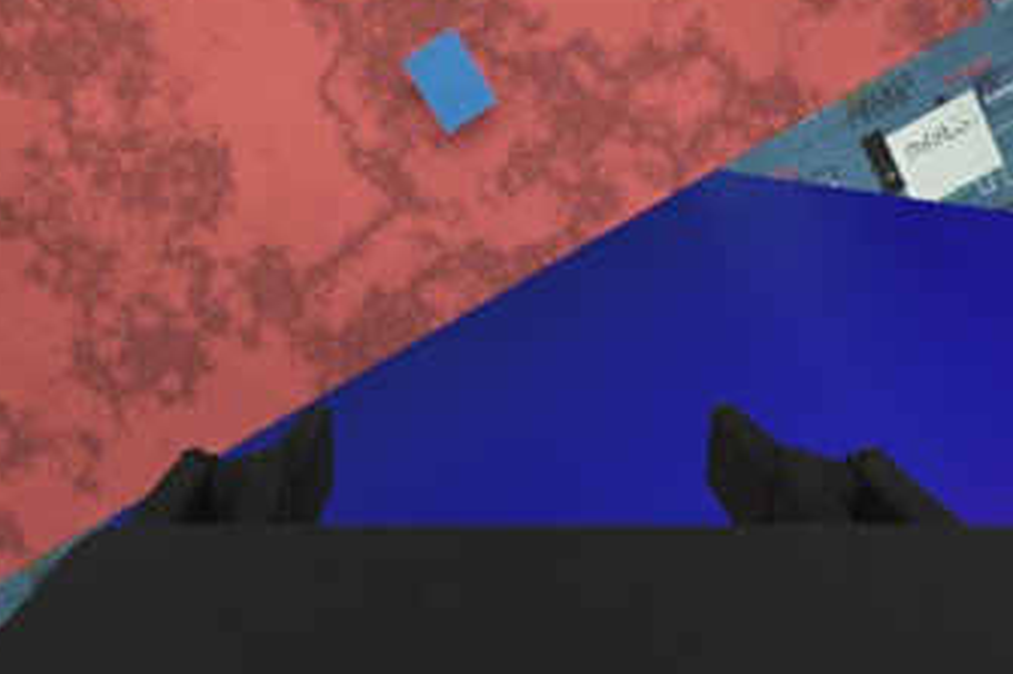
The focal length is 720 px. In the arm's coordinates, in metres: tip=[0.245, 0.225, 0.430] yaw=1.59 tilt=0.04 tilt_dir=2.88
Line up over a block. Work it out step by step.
Block: at (449, 80)
Where the gripper would land: (484, 238)
Error right in the picture ≈ -0.022 m
Error up in the picture ≈ 0.101 m
Picture right, in the arm's axes = (cos(yaw), sin(yaw)) = (cos(1.59), sin(1.59)) = (-0.019, 1.000)
Picture up, in the arm's axes = (-sin(yaw), cos(yaw)) = (-1.000, -0.019)
Move = error right * picture right + error up * picture up = -0.022 * (-0.019, 1.000) + 0.101 * (-1.000, -0.019) = (-0.101, -0.024) m
Target = tip + move = (0.245, 0.225) + (-0.101, -0.024) = (0.144, 0.201) m
Distance to move = sqrt((-0.101)^2 + (-0.024)^2) = 0.104 m
Already lined up (within 0.02 m)? 0.104 >= 0.02, so no
